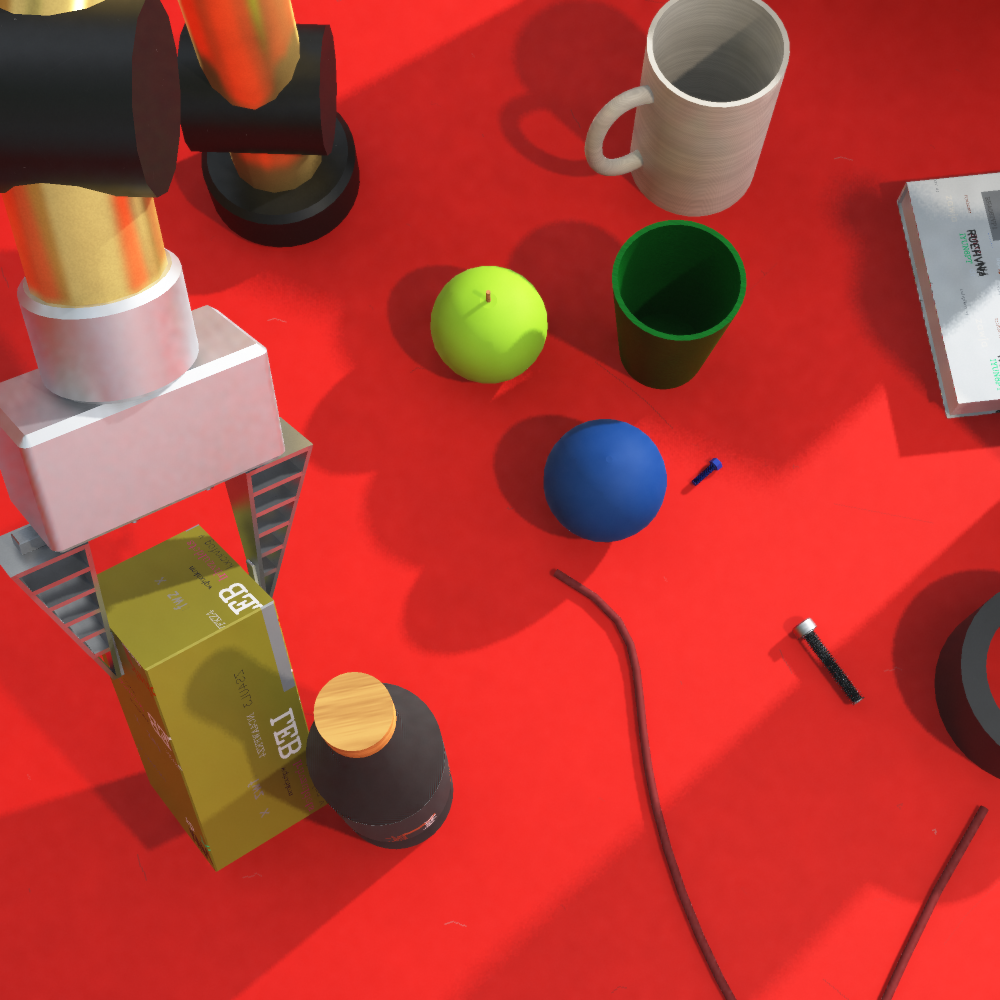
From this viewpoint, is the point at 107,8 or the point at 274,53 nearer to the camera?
the point at 107,8

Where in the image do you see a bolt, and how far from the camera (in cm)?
(707, 471), 81.8 cm

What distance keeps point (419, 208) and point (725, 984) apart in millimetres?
473

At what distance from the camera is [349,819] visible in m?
0.65

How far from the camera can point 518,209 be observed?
87.7cm

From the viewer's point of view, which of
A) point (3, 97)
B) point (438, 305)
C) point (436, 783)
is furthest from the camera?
point (438, 305)

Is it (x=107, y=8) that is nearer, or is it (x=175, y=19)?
(x=107, y=8)

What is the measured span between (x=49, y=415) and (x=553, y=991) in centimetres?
38.8

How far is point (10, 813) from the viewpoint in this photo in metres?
0.76

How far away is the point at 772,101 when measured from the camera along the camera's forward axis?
0.79 m

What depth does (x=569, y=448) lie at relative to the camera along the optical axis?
766 mm

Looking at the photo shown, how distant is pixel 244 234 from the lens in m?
0.86

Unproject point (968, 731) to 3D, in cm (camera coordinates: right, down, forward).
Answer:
(24.1, 11.9, 74.8)

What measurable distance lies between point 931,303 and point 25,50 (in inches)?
21.52

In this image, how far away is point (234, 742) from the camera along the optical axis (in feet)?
2.17

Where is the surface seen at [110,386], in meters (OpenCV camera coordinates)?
(-0.147, -0.043, 0.550)

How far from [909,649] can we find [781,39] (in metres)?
0.34

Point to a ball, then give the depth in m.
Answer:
(605, 480), 0.753 m

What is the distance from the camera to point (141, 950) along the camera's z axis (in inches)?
29.18
